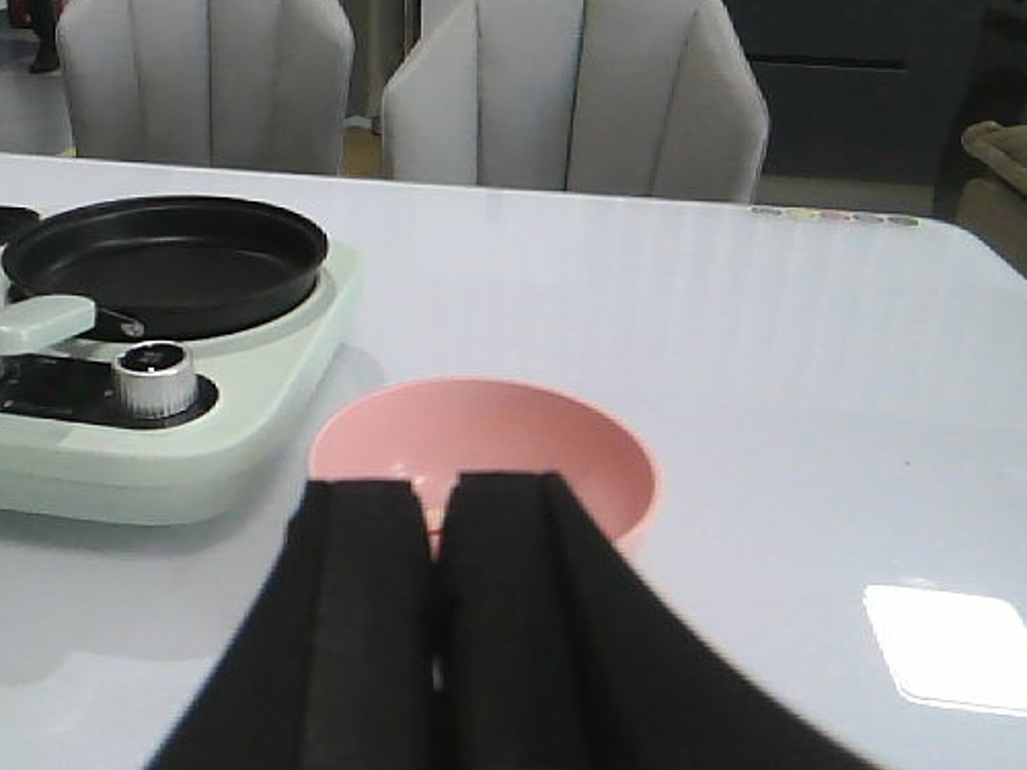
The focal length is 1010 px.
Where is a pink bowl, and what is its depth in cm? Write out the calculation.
Pixel: (428, 432)
Edge pixels: (311, 456), (652, 460)
Span in pixels = sqrt((652 - 311)^2 + (460 - 456)^2) = 341 px
Actual span ≈ 13.2 cm
Distance = focal length * actual span / span in pixels = 1010 * 13.2 / 341 = 39.1 cm
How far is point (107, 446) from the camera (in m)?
0.383
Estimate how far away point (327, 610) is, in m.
0.087
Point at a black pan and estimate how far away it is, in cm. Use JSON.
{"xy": [192, 267], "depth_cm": 56.1}
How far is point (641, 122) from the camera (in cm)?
129.8
